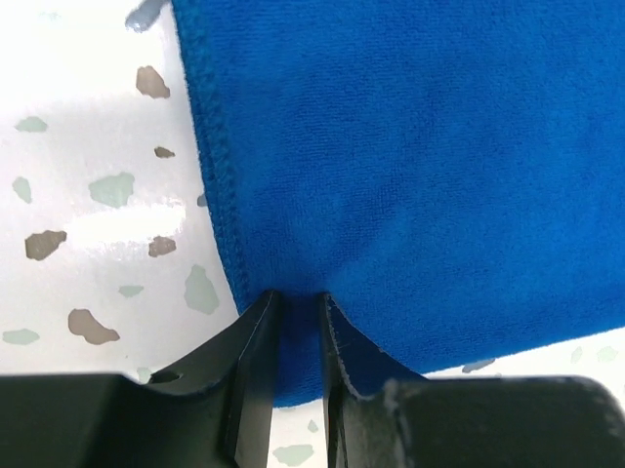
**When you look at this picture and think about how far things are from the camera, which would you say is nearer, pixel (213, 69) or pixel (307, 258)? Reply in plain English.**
The closer one is pixel (213, 69).

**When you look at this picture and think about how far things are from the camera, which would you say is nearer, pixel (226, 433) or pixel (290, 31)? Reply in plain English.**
The closer one is pixel (226, 433).

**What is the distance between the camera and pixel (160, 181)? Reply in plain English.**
Approximately 5.1 inches.

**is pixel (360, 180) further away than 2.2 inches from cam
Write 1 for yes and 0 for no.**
1

